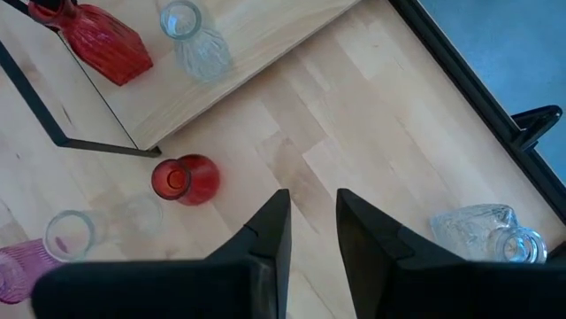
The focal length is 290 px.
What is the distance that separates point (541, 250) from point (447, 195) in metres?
0.126

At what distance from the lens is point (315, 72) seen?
1.358ft

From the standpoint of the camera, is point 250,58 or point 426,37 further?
point 426,37

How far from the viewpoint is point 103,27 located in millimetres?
295

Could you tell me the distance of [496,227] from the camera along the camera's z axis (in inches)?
12.05

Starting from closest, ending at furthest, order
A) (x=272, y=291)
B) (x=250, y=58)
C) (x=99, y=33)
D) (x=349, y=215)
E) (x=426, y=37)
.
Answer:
1. (x=272, y=291)
2. (x=349, y=215)
3. (x=99, y=33)
4. (x=250, y=58)
5. (x=426, y=37)

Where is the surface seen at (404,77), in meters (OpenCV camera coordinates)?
(0.176, -0.118, 0.413)

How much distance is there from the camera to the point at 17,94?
0.408m

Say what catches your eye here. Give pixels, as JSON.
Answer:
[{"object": "clear vase", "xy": [486, 231]}]

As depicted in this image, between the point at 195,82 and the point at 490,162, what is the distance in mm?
420

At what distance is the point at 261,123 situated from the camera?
0.409 meters

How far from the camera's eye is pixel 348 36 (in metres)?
0.418

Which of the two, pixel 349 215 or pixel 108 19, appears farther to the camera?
pixel 108 19

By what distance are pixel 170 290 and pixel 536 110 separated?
0.532 metres

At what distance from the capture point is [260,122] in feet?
1.341

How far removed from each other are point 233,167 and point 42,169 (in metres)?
0.269

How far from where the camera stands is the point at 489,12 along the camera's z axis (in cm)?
129.1

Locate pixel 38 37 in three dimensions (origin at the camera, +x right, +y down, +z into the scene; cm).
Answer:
(-35.5, -17.7, 41.4)
